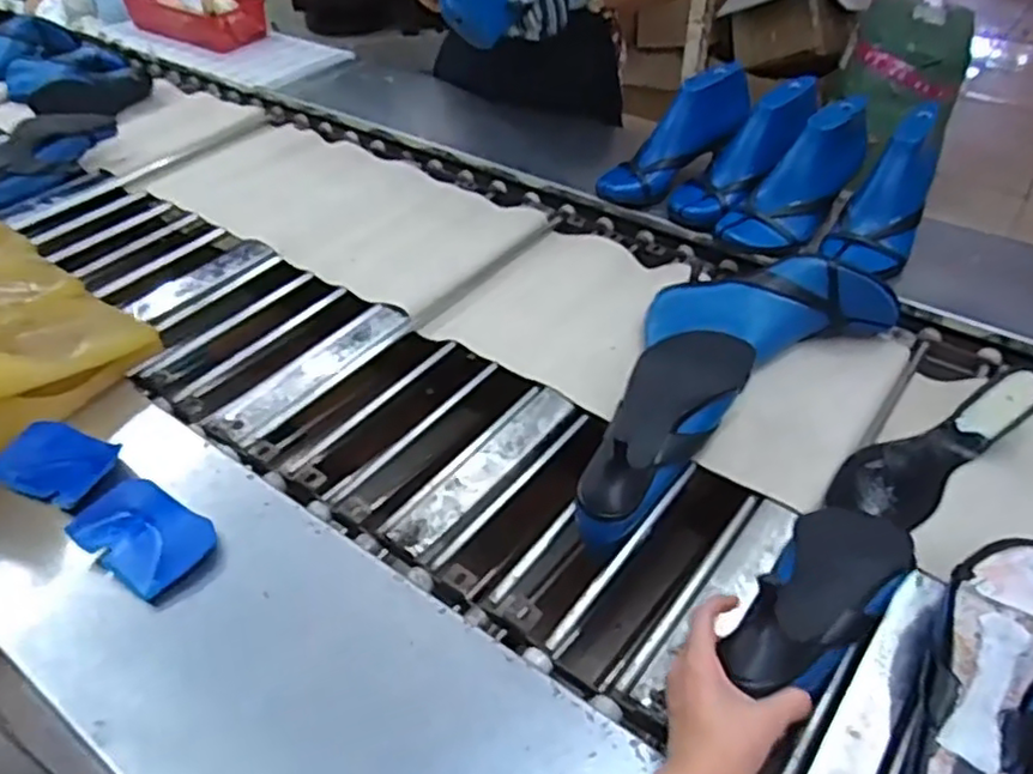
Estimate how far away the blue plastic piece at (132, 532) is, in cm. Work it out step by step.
Edge pixels: (100, 496), (190, 572)
Physical size ≈ 10.4 cm
Size in pixels = √((190 − 100)² + (572 − 496)²) = 118 px
Focal length ≈ 750 px
Distance from the camera = focal length × physical size ÷ size in pixels = 750 × 10.4 ÷ 118 = 66.1 cm
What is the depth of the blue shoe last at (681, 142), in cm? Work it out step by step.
Edge pixels: (740, 66), (619, 205)
Physical size ≈ 26.3 cm
Size in pixels = √((740 − 619)² + (205 − 66)²) = 184 px
Distance from the camera = focal length × physical size ÷ size in pixels = 750 × 26.3 ÷ 184 = 107.2 cm
